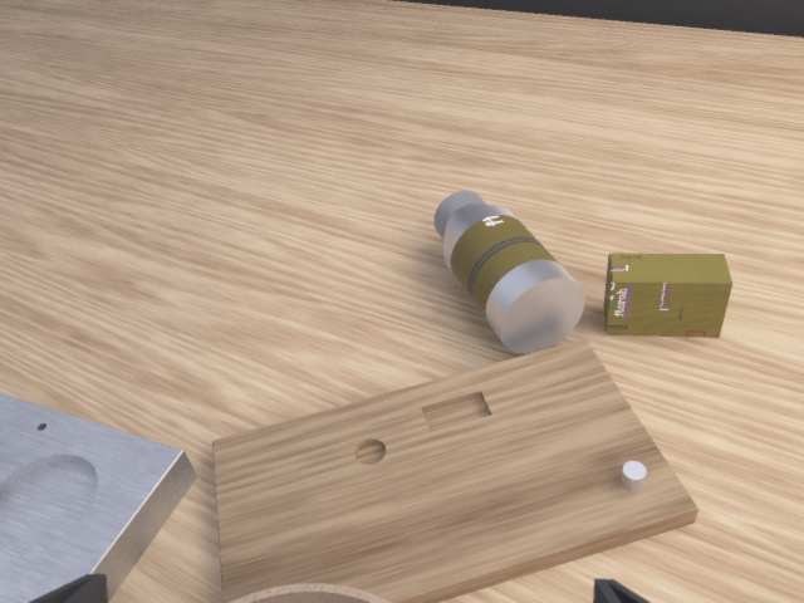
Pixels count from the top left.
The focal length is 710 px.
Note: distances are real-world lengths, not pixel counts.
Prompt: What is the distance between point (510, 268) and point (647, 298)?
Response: 6 centimetres

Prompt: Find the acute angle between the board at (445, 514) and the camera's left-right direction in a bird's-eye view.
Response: 14 degrees

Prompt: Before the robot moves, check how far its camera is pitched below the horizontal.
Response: 41 degrees

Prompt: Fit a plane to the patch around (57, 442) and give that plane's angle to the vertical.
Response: 90 degrees

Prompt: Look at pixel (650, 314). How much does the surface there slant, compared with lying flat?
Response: 90 degrees

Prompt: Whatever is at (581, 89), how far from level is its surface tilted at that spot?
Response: 0 degrees

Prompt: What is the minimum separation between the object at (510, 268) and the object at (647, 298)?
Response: 1 centimetre

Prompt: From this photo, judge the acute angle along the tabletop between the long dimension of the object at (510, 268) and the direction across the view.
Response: 69 degrees

